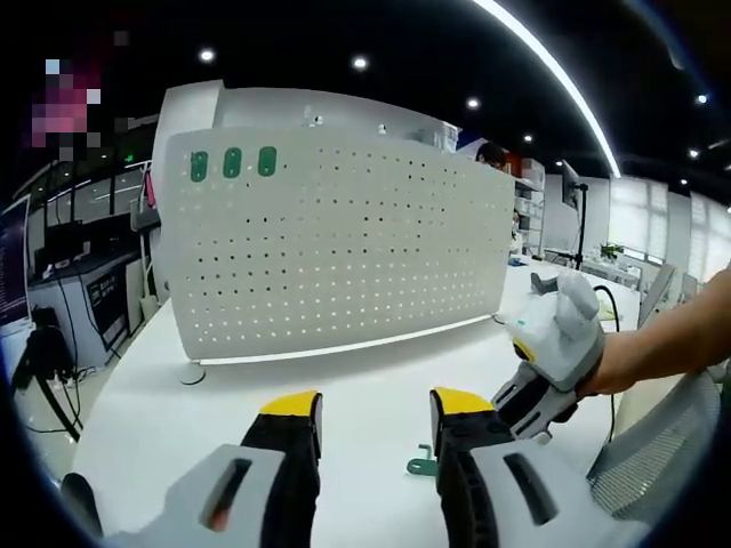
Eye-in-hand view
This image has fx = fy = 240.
1. Depth to the hook near <423, 462>, please.
Options: 0.18 meters | 0.05 meters | 0.09 meters | 0.02 meters
0.18 meters
2. Depth to the white perforated mounting plate near <343, 251>, please.
Options: 1.58 meters | 0.60 meters | 0.37 meters | 0.97 meters
0.37 meters
3. Depth to the spot at <364, 434>, please.
Options: 0.07 meters | 0.24 meters | 0.13 meters | 0.46 meters
0.24 meters
